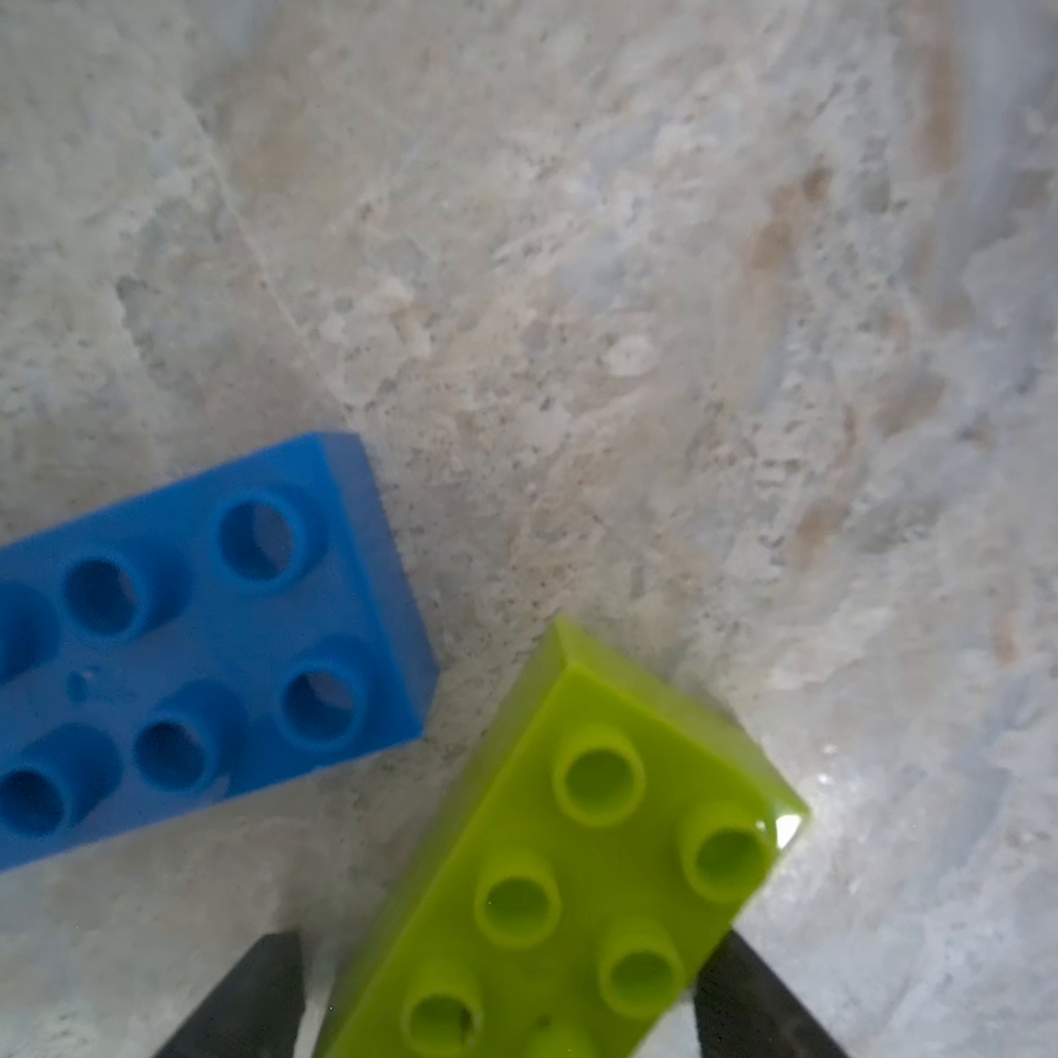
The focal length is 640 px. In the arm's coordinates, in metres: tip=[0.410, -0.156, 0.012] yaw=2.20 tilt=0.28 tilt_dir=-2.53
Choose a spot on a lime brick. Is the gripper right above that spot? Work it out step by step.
Lime brick: at (552, 901)
Going straight down, the gripper lands at: (501, 950)
Offset right in the picture: about 0.005 m
Offset up in the picture: about 0.025 m
Picture right, in the arm's axes = (cos(yaw), sin(yaw)) = (cos(2.20), sin(2.20)) = (-0.589, 0.808)
Picture up, in the arm's axes = (-sin(yaw), cos(yaw)) = (-0.808, -0.589)
Move = offset right * picture right + offset up * picture up = 0.005 * (-0.589, 0.808) + 0.025 * (-0.808, -0.589) = (-0.023, -0.011) m
Goal = tip + move = (0.410, -0.156) + (-0.023, -0.011) = (0.387, -0.167) m
Distance to move = sqrt((-0.023)^2 + (-0.011)^2) = 0.025 m
Lined up (within 0.02 m)? 0.025 >= 0.02, so no
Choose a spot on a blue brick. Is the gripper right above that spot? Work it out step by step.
Blue brick: at (107, 661)
Going straight down, the gripper lands at: (501, 950)
Offset right in the picture: about -0.040 m
Offset up in the picture: about 0.049 m
Picture right, in the arm's axes = (cos(yaw), sin(yaw)) = (cos(2.20), sin(2.20)) = (-0.589, 0.808)
Picture up, in the arm's axes = (-sin(yaw), cos(yaw)) = (-0.808, -0.589)
Move = offset right * picture right + offset up * picture up = -0.040 * (-0.589, 0.808) + 0.049 * (-0.808, -0.589) = (-0.016, -0.061) m
Goal = tip + move = (0.410, -0.156) + (-0.016, -0.061) = (0.394, -0.217) m
Distance to move = sqrt((-0.016)^2 + (-0.061)^2) = 0.063 m
Lined up (within 0.02 m)? 0.063 >= 0.02, so no
